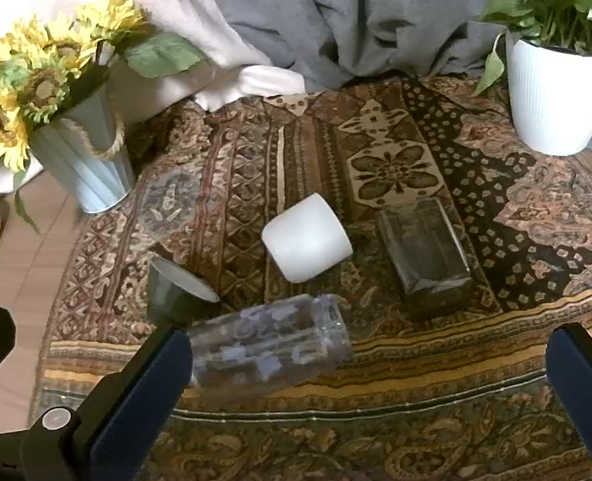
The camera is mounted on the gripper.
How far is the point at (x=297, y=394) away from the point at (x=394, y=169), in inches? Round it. I get 11 in.
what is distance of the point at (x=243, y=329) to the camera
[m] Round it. Around 0.32 m.
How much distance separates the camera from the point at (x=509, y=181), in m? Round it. Looks like 0.44 m.
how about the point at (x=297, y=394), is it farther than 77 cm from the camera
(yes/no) No.
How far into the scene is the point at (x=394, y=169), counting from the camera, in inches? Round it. 19 in or so.
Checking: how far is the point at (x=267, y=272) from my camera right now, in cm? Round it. Depth: 43 cm.
